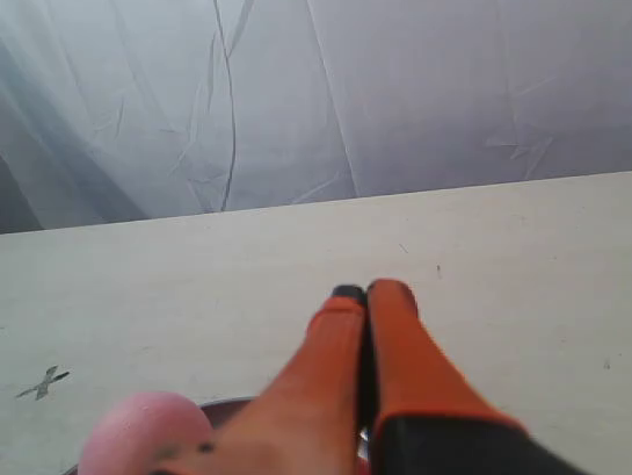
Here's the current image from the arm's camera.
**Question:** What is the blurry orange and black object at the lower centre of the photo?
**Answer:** The gripper's fingers

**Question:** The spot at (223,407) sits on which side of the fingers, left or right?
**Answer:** left

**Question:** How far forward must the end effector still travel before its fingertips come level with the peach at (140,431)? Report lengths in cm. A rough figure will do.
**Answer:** 15cm

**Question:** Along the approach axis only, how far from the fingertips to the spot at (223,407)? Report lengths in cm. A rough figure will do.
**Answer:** 24cm

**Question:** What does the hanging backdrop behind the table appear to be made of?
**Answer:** Fabric or plastic sheeting

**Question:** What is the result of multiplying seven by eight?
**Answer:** Seven multiplied by eight is fifty-six.

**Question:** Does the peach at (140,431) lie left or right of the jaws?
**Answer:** left

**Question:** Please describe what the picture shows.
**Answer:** An orange and black gripper is held over a pale tabletop with a rounded pinkish-red object at the lower left, a small dark cross mark on the surface, and a creased greyish sheet hanging behind.

